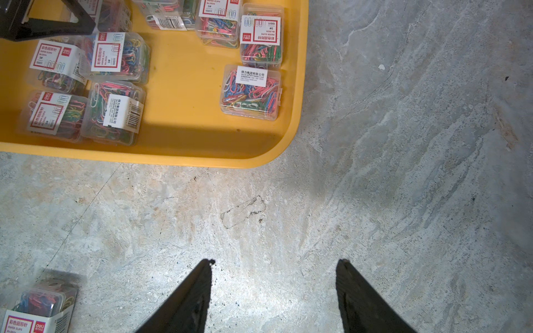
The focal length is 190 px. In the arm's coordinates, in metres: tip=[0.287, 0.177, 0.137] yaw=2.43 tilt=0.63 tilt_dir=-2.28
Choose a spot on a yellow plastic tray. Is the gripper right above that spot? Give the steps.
Yellow plastic tray: at (187, 134)
Where the gripper would land: (272, 228)
Gap right in the picture ≈ -0.109 m
Gap up in the picture ≈ 0.108 m
Picture right, in the arm's axes = (cos(yaw), sin(yaw)) = (cos(2.43), sin(2.43)) = (-0.757, 0.653)
Picture up, in the arm's axes = (-sin(yaw), cos(yaw)) = (-0.653, -0.757)
Move = gap right · picture right + gap up · picture up = -0.109 · (-0.757, 0.653) + 0.108 · (-0.653, -0.757) = (0.012, -0.153) m
Goal = tip + move = (0.287, 0.177) + (0.012, -0.153) = (0.299, 0.024) m
Distance to move = √(0.012² + (-0.153)²) = 0.153 m
Lined up (within 0.02 m)? 0.153 ≥ 0.02, so no
